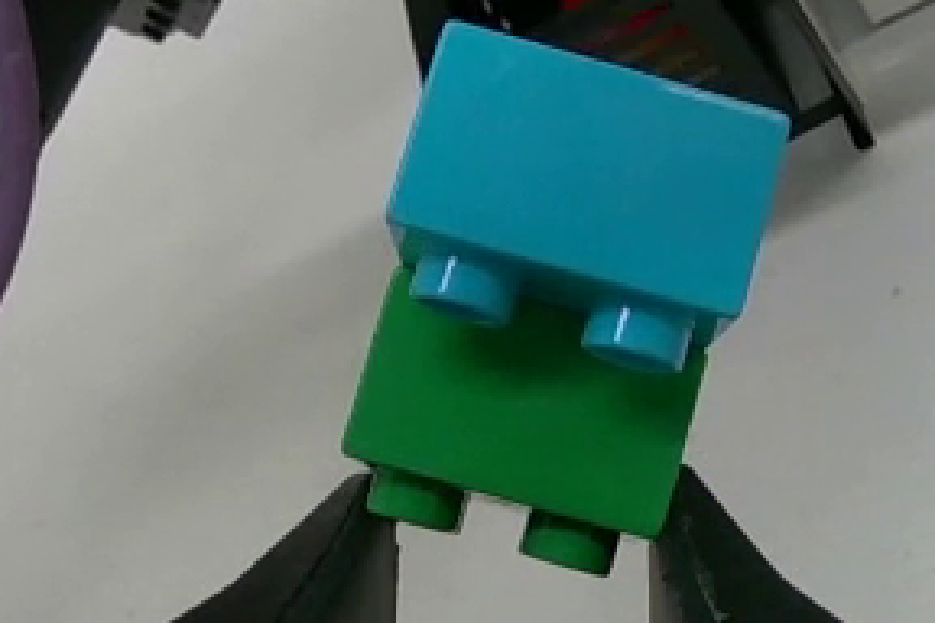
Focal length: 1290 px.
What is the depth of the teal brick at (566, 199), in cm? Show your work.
Physical size ~ 3.2 cm
Edge pixels: (406, 155), (756, 253)
Size in the image = sqrt((756 - 406)**2 + (253 - 155)**2) = 363 px
Distance from the camera = focal length * physical size / size in the image = 1290 * 3.2 / 363 = 11.4 cm
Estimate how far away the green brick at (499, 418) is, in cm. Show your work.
Physical size ~ 3.2 cm
Edge pixels: (363, 379), (678, 470)
Size in the image = sqrt((678 - 363)**2 + (470 - 379)**2) = 328 px
Distance from the camera = focal length * physical size / size in the image = 1290 * 3.2 / 328 = 12.6 cm
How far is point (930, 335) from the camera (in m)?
0.427
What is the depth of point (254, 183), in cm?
60.8
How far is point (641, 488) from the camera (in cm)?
12.5
